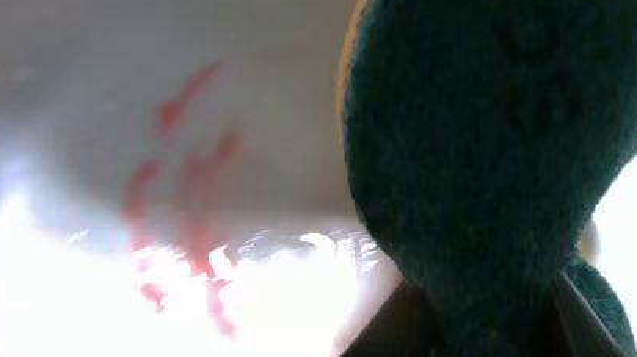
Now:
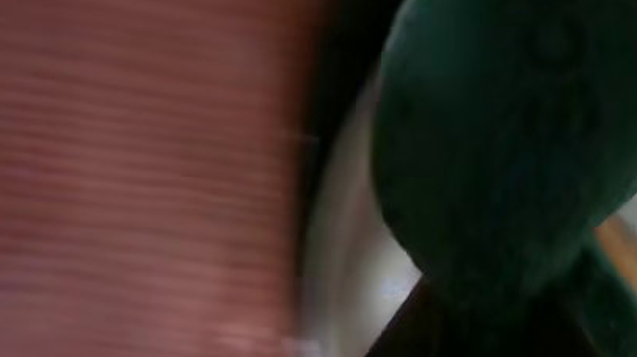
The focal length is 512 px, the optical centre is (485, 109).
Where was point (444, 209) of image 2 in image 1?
moved
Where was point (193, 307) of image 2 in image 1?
out of view
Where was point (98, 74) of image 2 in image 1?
out of view
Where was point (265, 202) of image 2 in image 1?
out of view
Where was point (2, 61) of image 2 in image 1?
out of view
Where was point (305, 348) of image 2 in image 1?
out of view
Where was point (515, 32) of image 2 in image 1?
moved
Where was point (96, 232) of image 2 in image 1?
out of view
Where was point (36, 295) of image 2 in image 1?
out of view
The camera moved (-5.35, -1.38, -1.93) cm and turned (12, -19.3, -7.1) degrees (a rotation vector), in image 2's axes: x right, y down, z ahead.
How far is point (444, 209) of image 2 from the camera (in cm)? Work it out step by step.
In image 1: it moved, so can't triangulate
Depth ≈ 7.5 cm
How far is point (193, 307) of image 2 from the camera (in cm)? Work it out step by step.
In image 1: out of view, so can't triangulate
Depth ≈ 12.3 cm
